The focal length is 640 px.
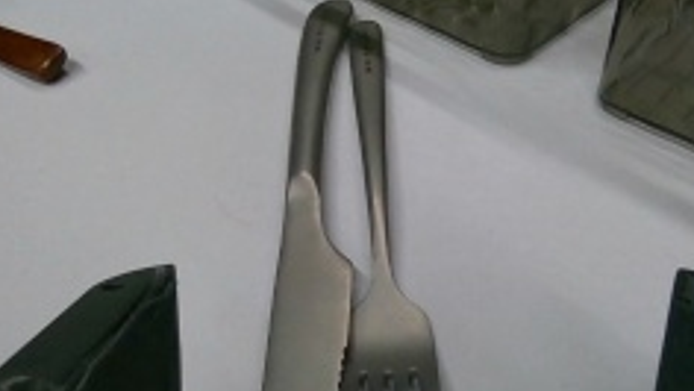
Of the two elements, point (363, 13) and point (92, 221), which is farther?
point (363, 13)

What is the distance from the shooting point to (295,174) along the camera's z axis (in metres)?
0.20

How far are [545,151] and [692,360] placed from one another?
0.391ft

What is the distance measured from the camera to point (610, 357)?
0.15 metres

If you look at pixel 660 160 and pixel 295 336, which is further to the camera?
pixel 660 160

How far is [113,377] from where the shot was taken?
7.0 cm

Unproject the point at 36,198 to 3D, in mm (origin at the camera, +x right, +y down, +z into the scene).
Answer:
(-100, 1, 207)

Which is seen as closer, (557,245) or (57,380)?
(57,380)

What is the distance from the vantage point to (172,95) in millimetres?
240

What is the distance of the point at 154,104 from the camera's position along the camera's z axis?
23.7cm

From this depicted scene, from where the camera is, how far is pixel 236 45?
0.26 metres

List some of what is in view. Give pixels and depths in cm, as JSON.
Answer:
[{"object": "steel knife", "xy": [298, 342], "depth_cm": 15.1}]

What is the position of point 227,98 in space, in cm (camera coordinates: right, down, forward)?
(-4.3, -3.5, 23.5)

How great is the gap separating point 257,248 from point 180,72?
10.0 cm

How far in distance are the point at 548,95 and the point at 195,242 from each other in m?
0.13

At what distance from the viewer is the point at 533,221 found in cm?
17.8

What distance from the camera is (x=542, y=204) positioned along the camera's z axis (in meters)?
0.18
